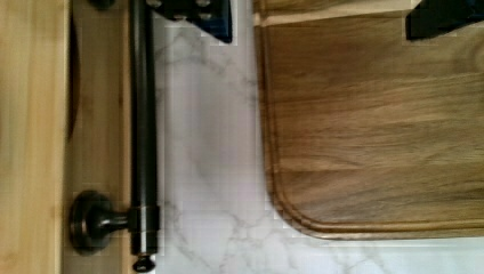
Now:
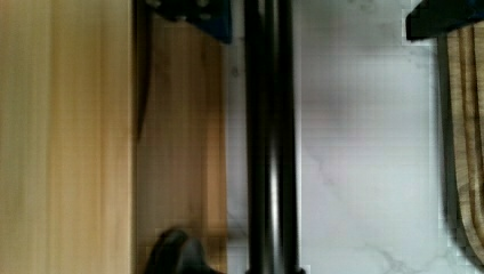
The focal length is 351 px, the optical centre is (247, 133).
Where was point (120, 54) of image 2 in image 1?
[62, 96]
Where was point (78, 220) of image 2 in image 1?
[38, 170]
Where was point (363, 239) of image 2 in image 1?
[221, 208]
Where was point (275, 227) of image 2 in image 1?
[142, 182]
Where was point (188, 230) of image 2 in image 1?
[104, 196]
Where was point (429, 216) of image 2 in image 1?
[258, 191]
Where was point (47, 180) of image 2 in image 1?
[25, 153]
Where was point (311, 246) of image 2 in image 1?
[190, 215]
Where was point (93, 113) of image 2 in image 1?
[48, 122]
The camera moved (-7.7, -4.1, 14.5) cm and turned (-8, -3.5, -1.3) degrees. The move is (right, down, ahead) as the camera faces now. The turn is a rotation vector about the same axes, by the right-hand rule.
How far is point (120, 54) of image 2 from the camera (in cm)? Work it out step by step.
Same point in image 1: (62, 96)
Lens distortion: small
Corrected for the turn = (62, 96) rotated by (8, 3.5, 1.3) degrees = (86, 43)
Parallax in x = 86 − 120 = -34 px
Pixels from centre = 86 − 247 = -161 px
Depth = (focal length × move right − pixels from centre × move ahead) / parallax = (351 × (-7.7) − (-161) × 14.5) / (-34) = (-2702.7 − (-2334.5)) / (-34) = -368.2 / (-34) = 10.8 cm
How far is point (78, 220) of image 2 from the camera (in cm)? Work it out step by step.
Same point in image 1: (38, 170)
Lens distortion: small
Corrected for the turn = (38, 170) rotated by (8, 3.5, 1.3) degrees = (67, 116)
Parallax in y = 116 − 220 = -104 px
Pixels from centre = 116 − 133 = -17 px
Depth = (focal length × move down − pixels from centre × move ahead) / parallax = (351 × (-4.1) − (-17) × 14.5) / (-104) = (-1439.1 − (-246.5)) / (-104) = -1192.6 / (-104) = 11.5 cm
